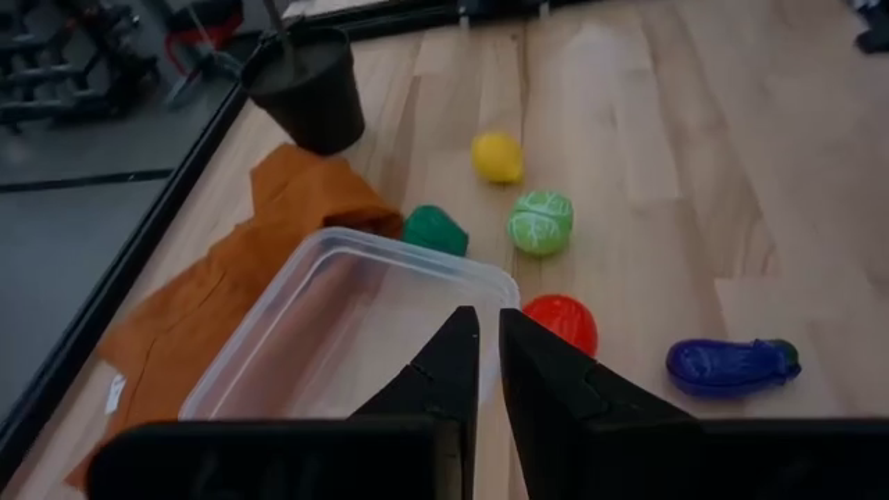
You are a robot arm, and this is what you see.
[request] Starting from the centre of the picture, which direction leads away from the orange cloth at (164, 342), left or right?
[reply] right
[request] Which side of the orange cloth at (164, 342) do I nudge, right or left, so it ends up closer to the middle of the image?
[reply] left
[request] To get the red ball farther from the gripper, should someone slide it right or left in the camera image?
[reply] right
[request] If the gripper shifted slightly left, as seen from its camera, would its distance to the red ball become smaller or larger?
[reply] larger
